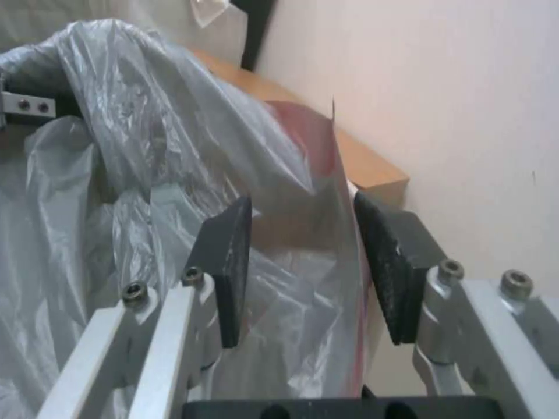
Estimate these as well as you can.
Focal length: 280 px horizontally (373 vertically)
Query: Work out how far the surface at x=524, y=79 is from the camera's viewpoint. [centimeters]
Result: 49.0
Query: Roughly how much farther back than the surface at x=533, y=160 is the surface at x=408, y=127? [centimeters]
Result: 10.8
Query: does the surface at x=427, y=163 sit closer to the lens than the surface at x=105, y=133 does
Answer yes or no.
Result: No
Query: I need to know which is nearer the camera, the surface at x=346, y=144 or the surface at x=342, y=78.
Result: surface at x=346, y=144
